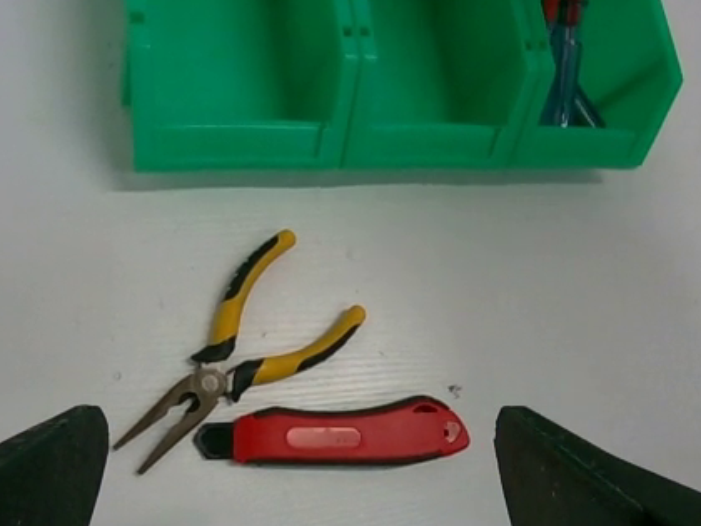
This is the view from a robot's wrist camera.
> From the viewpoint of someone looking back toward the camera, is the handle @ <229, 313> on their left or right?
Right.
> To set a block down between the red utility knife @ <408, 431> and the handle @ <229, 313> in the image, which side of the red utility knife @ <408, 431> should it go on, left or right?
Left.
